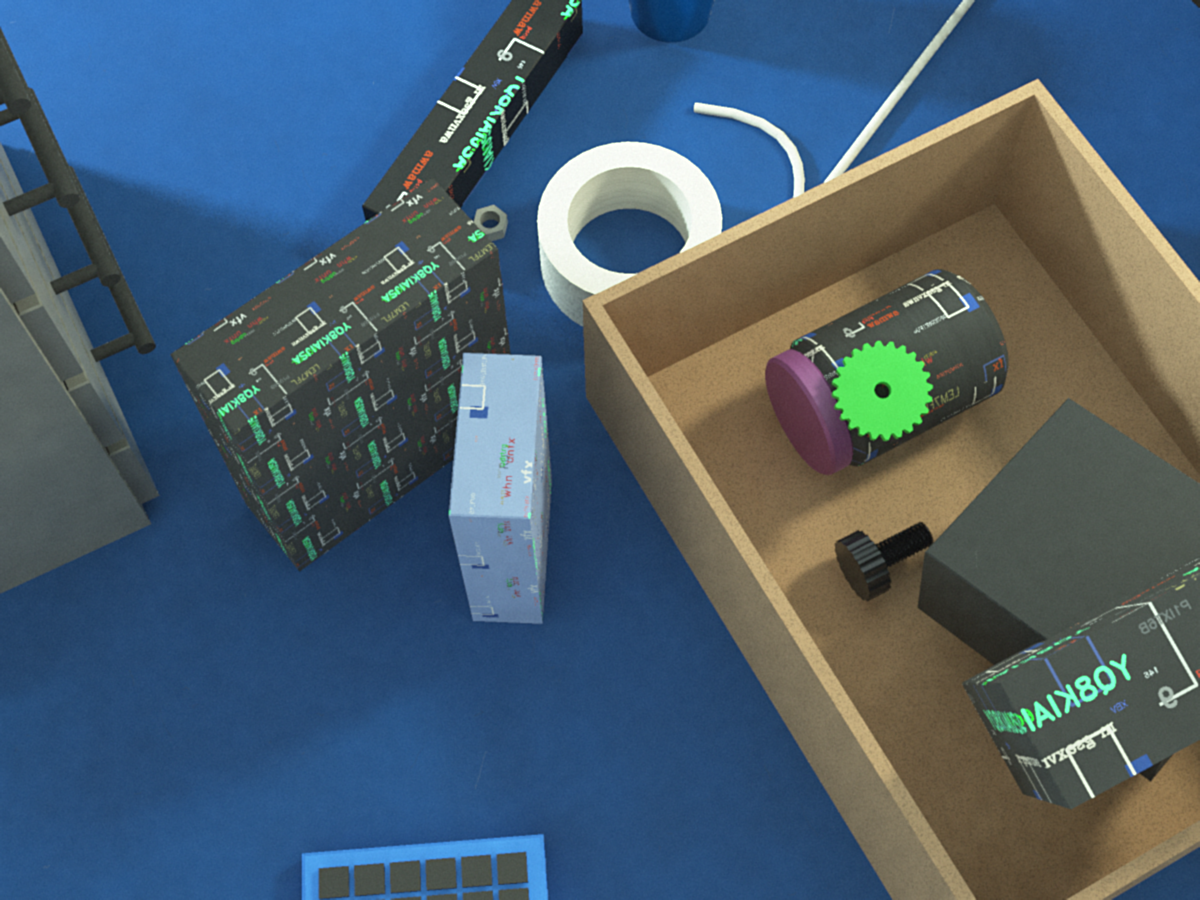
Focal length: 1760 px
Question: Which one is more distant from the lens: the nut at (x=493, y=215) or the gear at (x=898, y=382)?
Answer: The nut.

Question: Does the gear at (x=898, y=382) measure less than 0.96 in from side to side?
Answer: No.

